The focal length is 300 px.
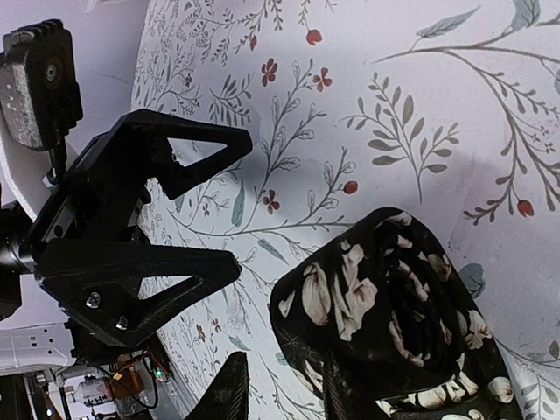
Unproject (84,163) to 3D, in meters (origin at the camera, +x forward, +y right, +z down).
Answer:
(0.138, -0.108, -0.025)

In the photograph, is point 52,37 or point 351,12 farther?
point 351,12

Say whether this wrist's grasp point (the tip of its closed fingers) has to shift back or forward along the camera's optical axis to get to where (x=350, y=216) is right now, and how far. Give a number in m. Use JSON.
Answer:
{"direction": "forward", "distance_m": 0.040}

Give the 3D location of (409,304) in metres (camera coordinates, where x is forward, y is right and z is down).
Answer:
(0.090, 0.043, 0.032)

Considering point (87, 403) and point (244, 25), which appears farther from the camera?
point (87, 403)

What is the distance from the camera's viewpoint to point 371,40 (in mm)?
114

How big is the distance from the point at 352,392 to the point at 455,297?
2.11 inches

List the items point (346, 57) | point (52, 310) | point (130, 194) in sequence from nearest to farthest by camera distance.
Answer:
point (346, 57) → point (130, 194) → point (52, 310)

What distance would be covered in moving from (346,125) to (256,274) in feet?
0.368

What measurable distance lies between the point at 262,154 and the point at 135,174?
8.3 cm

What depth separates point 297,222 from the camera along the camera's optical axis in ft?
0.524

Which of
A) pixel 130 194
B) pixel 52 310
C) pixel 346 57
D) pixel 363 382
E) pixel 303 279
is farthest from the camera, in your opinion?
pixel 52 310

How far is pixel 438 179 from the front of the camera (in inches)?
3.94

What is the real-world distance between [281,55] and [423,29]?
8.7cm

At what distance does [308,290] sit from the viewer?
0.324 feet

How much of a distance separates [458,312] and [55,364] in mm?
515

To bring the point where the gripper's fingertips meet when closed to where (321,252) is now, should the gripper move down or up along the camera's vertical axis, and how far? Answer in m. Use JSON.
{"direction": "up", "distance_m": 0.037}

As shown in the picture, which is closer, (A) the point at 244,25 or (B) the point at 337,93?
(B) the point at 337,93

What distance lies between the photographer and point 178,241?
11.83 inches

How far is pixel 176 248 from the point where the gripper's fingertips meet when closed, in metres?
0.056

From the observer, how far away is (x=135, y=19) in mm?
436

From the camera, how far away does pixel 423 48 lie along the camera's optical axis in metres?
0.097

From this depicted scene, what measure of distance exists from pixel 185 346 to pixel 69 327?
0.218 metres

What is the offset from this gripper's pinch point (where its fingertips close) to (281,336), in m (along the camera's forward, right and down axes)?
(0.012, -0.001, -0.004)

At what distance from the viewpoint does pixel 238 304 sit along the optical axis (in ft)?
0.710

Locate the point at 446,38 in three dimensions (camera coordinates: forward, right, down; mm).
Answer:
(89, 63, -64)

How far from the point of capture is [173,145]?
292 millimetres
